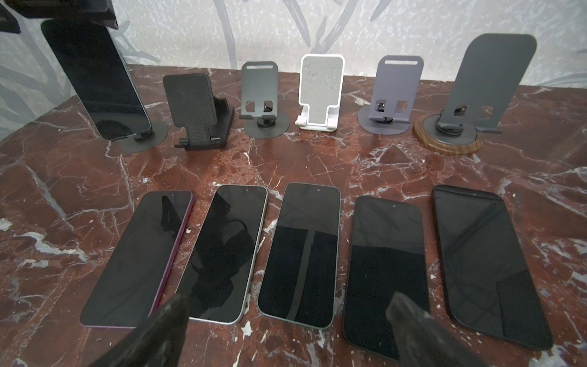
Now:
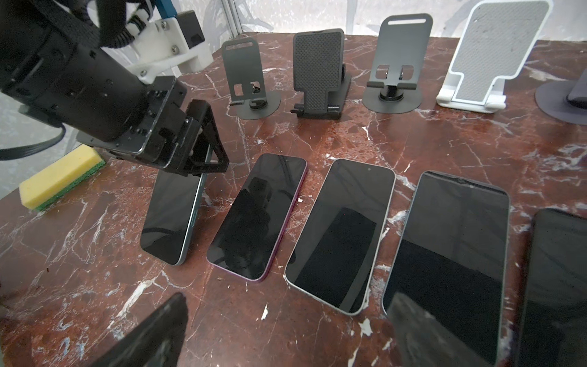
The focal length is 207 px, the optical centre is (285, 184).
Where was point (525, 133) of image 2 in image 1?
[352, 144]
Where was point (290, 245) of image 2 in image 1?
[178, 277]
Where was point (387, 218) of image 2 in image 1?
[262, 229]
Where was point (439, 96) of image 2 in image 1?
[297, 122]
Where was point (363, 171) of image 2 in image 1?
[242, 192]
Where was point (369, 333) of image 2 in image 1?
[249, 333]
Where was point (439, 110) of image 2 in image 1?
[301, 132]
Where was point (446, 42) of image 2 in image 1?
hidden
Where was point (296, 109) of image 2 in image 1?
[180, 144]
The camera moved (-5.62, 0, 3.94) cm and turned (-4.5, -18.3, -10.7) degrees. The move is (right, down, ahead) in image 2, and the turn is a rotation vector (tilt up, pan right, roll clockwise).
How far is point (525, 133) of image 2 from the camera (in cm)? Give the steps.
Match in image 1: (352, 144)
Lens distortion: small
With the camera's turn undone = (352, 144) rotated by (4.5, 18.3, 10.7) degrees = (449, 141)
Shift in x = 449 - 525 = -76 px
Pixels from centre = 449 - 285 = 164 px
Depth = (focal length * move right - pixels from centre * move ahead) / shift = (207 * (-5.62) - 164 * 3.94) / (-76) = (-1163.34 - 646.16) / (-76) = -1809.5 / (-76) = 23.8 cm
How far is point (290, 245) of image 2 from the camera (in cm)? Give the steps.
Match in image 1: (178, 277)
Lens distortion: small, but non-square pixels can throw off triangulation
Depth by eye ≈ 21.3 cm
